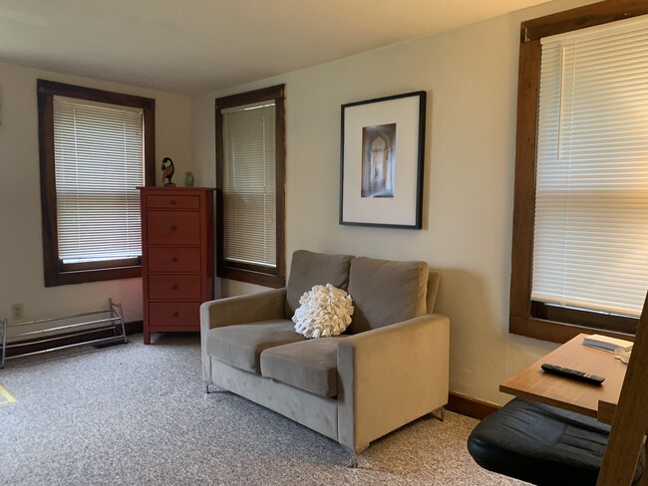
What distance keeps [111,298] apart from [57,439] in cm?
200

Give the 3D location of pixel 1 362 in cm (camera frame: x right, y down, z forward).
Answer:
(-243, 90, 361)

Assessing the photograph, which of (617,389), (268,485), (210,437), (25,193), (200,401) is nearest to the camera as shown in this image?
(617,389)

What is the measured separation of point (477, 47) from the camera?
2.69 meters

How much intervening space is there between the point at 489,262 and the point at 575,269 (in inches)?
17.6

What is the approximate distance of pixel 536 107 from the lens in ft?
8.01

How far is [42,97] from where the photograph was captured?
384 cm

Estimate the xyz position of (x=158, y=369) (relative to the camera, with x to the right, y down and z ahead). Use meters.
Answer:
(-1.22, 0.93, 3.52)

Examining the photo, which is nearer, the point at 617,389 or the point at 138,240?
the point at 617,389

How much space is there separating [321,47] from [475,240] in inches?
62.8

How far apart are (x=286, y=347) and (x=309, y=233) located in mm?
1300

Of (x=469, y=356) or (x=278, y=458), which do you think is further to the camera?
(x=469, y=356)

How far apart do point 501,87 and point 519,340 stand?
137 cm

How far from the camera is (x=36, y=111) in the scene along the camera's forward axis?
12.5 feet

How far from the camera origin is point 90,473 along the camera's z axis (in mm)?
2170

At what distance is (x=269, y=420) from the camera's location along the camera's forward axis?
2.73 metres

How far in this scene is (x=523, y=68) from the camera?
2.47 metres

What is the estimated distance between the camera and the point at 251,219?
13.9 ft

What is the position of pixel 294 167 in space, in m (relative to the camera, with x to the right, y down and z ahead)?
(-0.23, -0.60, 3.79)

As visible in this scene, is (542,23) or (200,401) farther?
(200,401)

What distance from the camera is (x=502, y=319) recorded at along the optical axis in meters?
2.65

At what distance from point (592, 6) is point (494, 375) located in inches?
76.1

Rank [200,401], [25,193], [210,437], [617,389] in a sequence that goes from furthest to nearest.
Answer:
[25,193], [200,401], [210,437], [617,389]
